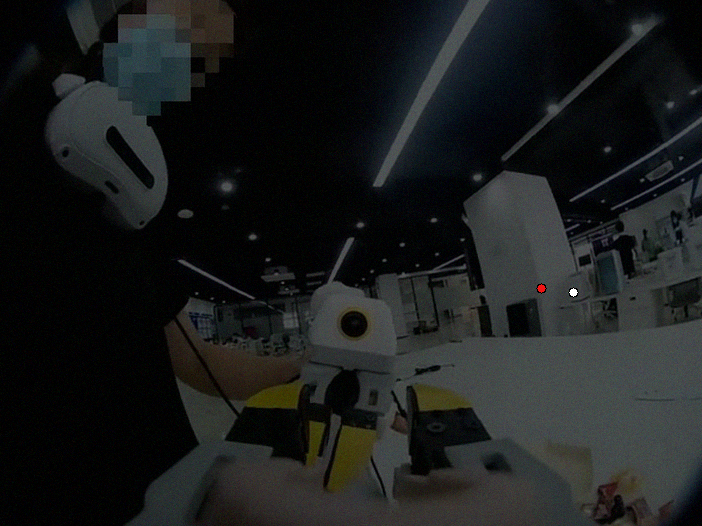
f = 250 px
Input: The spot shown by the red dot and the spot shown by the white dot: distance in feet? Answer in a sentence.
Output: The 3D distance between the spot shown by the red dot and the spot shown by the white dot comes to 1.5 feet.
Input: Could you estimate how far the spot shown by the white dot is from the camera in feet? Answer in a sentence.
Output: The image puts the spot shown by the white dot at a depth of 6.2 feet.
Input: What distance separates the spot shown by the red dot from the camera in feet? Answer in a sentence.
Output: Measured from the camera, the spot shown by the red dot is 7.6 feet away.
